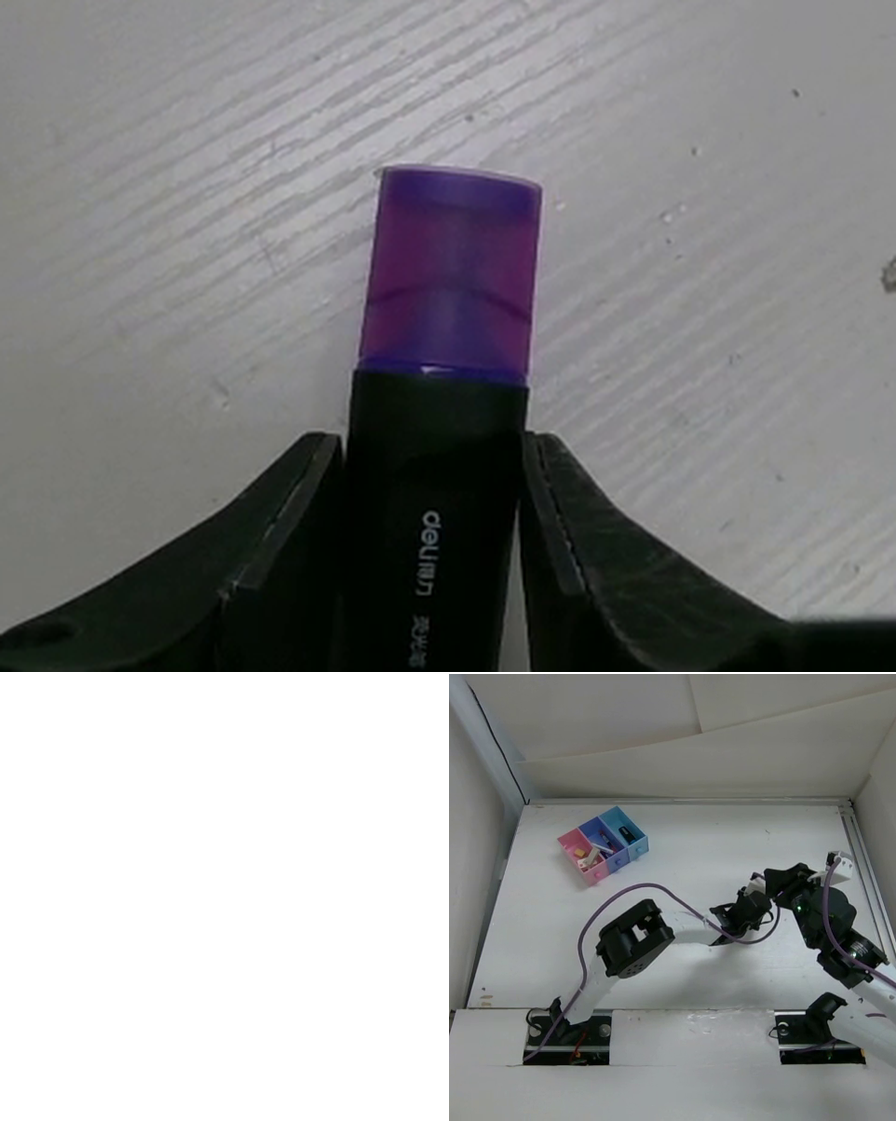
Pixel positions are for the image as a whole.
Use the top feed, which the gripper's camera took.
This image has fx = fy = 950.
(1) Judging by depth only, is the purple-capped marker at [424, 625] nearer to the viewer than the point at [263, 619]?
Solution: No.
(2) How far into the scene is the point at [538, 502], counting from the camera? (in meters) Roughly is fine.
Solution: ~0.11 meters.
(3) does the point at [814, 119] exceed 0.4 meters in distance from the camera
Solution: No.
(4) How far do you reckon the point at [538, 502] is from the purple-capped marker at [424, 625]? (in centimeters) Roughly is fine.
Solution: ~3 centimeters.
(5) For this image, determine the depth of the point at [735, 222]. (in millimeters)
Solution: ~163 millimeters.
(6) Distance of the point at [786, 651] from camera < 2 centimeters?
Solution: No.
